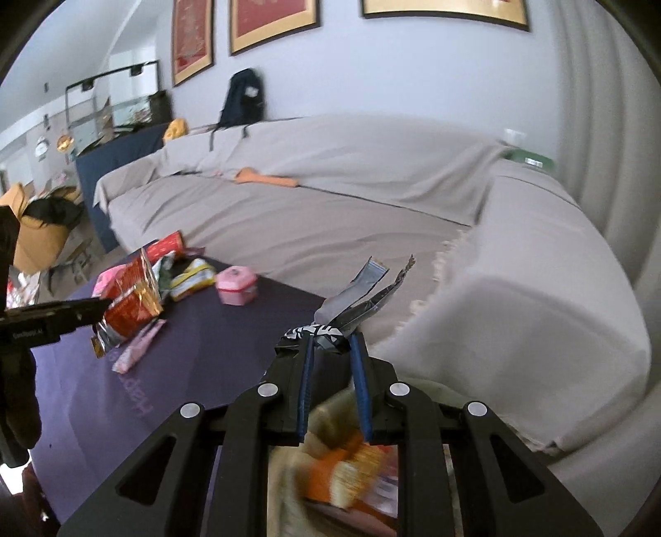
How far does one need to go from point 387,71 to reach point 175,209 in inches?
42.46

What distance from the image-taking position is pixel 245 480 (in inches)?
1.58

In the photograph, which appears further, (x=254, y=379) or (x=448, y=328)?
(x=254, y=379)

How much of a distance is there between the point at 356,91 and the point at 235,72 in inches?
34.96

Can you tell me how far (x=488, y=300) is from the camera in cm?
19.8

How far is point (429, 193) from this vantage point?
2.428 ft

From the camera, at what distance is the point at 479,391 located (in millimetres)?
243

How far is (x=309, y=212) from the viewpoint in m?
0.73

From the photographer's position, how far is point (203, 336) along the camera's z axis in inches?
12.65

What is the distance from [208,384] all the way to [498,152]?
0.86 metres

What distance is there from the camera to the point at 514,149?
582 millimetres

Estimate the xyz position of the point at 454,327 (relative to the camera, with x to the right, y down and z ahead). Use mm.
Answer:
(121, 49, 228)

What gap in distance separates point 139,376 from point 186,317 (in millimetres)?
126

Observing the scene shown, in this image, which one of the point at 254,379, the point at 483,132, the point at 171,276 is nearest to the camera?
the point at 254,379

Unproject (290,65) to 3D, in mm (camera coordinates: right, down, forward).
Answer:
(-209, -1091, 966)

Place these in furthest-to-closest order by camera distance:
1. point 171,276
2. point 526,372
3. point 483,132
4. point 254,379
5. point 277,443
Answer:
point 483,132 > point 171,276 > point 254,379 > point 526,372 > point 277,443

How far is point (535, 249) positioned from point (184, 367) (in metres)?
0.44

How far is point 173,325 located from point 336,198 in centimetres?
64.0

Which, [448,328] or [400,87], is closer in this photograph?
[448,328]

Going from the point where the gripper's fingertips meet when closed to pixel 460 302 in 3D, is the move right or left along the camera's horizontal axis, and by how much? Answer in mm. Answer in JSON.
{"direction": "right", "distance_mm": 118}

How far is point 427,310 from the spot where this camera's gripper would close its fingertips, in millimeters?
150

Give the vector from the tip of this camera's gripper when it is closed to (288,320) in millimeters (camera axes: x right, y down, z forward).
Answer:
(-62, 24, 226)

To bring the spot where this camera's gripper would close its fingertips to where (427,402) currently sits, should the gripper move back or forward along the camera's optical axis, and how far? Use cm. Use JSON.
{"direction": "back", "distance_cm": 6.2}

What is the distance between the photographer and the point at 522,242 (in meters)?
0.22

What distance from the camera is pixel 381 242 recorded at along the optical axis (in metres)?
0.59

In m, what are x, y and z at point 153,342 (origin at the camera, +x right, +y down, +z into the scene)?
(-0.263, 0.095, 0.304)

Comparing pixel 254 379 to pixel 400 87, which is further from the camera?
pixel 400 87
